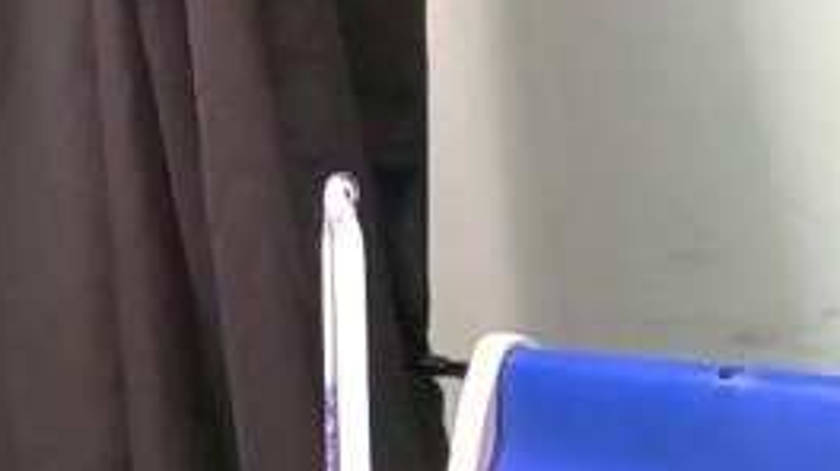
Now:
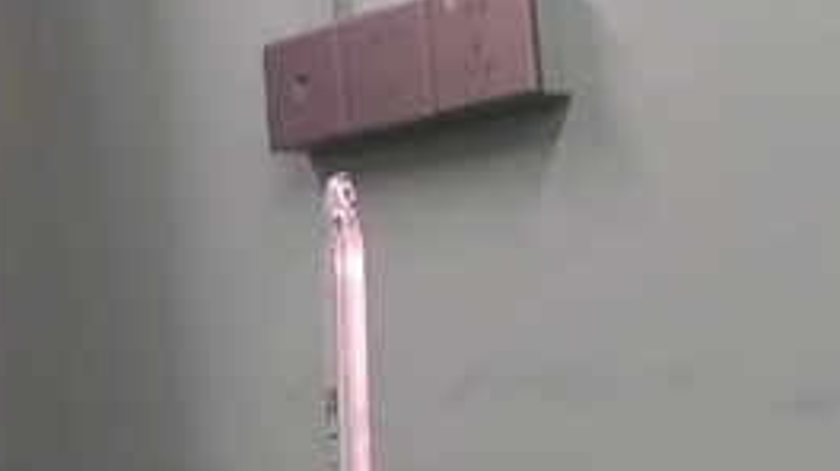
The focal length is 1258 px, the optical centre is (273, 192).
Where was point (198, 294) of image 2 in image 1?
[790, 98]
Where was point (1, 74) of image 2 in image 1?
out of view
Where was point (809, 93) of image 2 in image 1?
out of view
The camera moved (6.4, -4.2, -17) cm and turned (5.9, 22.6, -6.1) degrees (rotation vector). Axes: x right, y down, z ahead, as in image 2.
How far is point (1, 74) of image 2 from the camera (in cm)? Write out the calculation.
Match in image 1: out of view, so can't triangulate
Depth ≈ 137.6 cm
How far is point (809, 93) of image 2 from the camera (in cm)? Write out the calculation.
Match in image 1: out of view, so can't triangulate
Depth ≈ 70.1 cm
